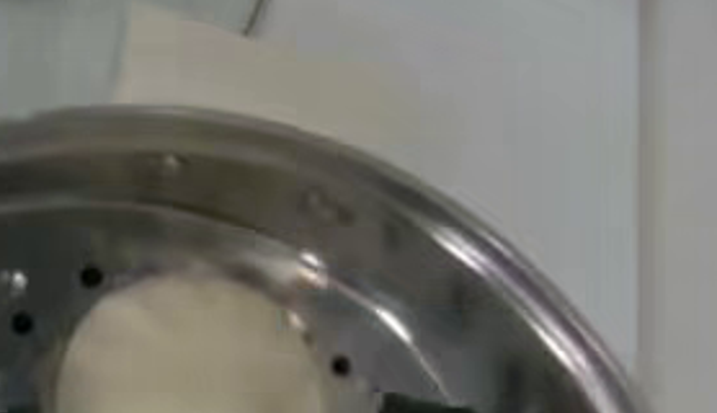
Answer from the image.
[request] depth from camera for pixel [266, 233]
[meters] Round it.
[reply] Estimated at 0.26 meters.
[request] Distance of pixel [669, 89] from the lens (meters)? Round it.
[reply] Pixel [669, 89] sits about 0.57 meters away.
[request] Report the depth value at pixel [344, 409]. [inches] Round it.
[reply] Maybe 10 inches.
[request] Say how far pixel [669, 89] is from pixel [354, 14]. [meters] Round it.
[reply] Around 0.21 meters.
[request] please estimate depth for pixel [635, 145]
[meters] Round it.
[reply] About 0.56 meters from the camera.
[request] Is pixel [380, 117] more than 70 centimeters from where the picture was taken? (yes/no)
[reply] No
